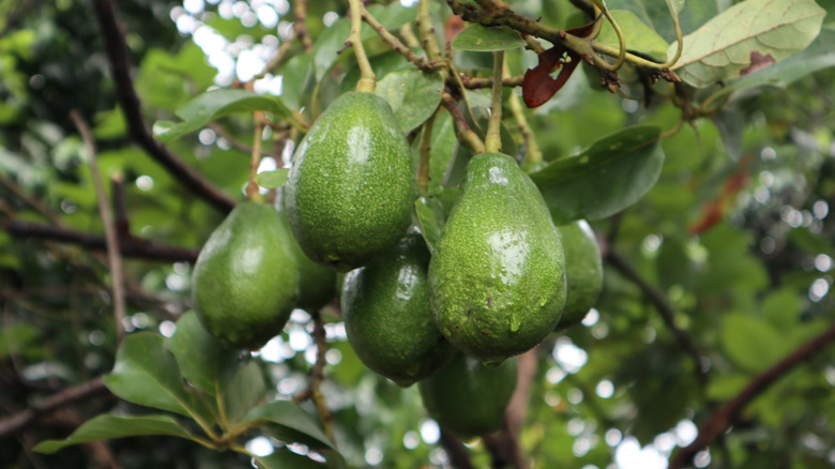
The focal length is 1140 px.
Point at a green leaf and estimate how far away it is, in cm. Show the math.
Location: (117, 429)
Edges: (33, 449), (179, 423)
Size in pixels = √((179 − 33)² + (449 − 423)²) = 148 px
Actual size ≈ 9.3 cm
Distance from the camera = focal length × actual size ÷ size in pixels = 1140 × 9.3 ÷ 148 = 71.6 cm
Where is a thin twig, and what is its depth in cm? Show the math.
Location: (108, 225)
Edges: (74, 109), (123, 336)
Size in pixels = √((123 − 74)² + (336 − 109)²) = 232 px
Actual size ≈ 19.4 cm
Distance from the camera = focal length × actual size ÷ size in pixels = 1140 × 19.4 ÷ 232 = 95.3 cm
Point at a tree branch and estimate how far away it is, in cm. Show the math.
Location: (100, 242)
Edges: (3, 225), (196, 257)
Size in pixels = √((196 − 3)² + (257 − 225)²) = 196 px
Actual size ≈ 17.6 cm
Distance from the camera = focal length × actual size ÷ size in pixels = 1140 × 17.6 ÷ 196 = 102.4 cm
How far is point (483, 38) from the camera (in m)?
0.592
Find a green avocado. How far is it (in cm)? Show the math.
Location: (498, 265)
Edges: (496, 363), (498, 153)
Size in pixels = √((498 − 496)² + (363 − 153)²) = 210 px
Actual size ≈ 10.3 cm
Distance from the camera = focal length × actual size ÷ size in pixels = 1140 × 10.3 ÷ 210 = 55.9 cm
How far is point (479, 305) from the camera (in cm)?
55.5
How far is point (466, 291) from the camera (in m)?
0.559
